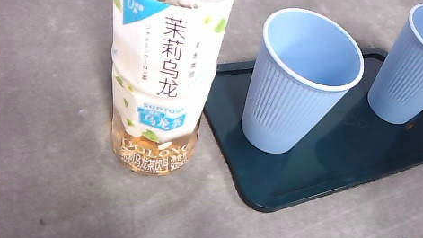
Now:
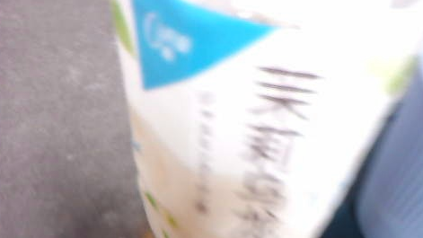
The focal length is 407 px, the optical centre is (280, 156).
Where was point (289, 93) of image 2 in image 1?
[177, 27]
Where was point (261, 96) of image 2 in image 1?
[167, 28]
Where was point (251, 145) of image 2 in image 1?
[163, 46]
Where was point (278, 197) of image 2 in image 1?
[175, 71]
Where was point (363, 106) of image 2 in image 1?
[204, 35]
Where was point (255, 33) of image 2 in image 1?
[163, 6]
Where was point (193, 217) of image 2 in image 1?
[140, 83]
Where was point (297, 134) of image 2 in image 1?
[181, 43]
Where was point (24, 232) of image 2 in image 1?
[29, 115]
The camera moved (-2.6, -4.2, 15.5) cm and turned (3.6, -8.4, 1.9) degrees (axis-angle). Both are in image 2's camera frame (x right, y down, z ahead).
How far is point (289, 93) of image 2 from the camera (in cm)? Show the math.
In image 1: (177, 27)
Lens distortion: small
Without the rotation = (177, 27) rotated by (-3.6, 8.4, -1.9) degrees = (236, 60)
Parallax in x = 236 - 289 = -53 px
Pixels from centre = 236 - 280 = -44 px
Depth = (focal length * move right - pixels from centre * move ahead) / parallax = (407 * (-2.6) - (-44) * 15.5) / (-53) = (-1058.2 - (-682)) / (-53) = -376.2 / (-53) = 7.1 cm
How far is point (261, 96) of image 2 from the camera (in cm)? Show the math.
In image 1: (167, 28)
Lens distortion: small
Without the rotation = (167, 28) rotated by (-3.6, 8.4, -1.9) degrees = (227, 62)
Parallax in x = 227 - 261 = -34 px
Pixels from centre = 227 - 280 = -53 px
Depth = (focal length * move right - pixels from centre * move ahead) / parallax = (407 * (-2.6) - (-53) * 15.5) / (-34) = (-1058.2 - (-821.5)) / (-34) = -236.7 / (-34) = 7.0 cm
